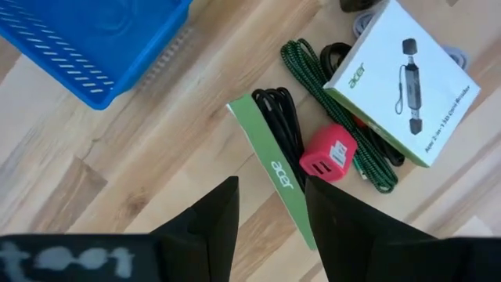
> What about the green strip, within 9.7 cm of the jaw tips?
Yes
> Operator question: how far should I jog the arm left/right and up/down to center on the white box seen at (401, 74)?
10.8 cm right and 3.8 cm up to line up with the white box.
> Tell me the sideways distance I'd have to cover to line up with the red plug.
5.2 cm right to line up with the red plug.
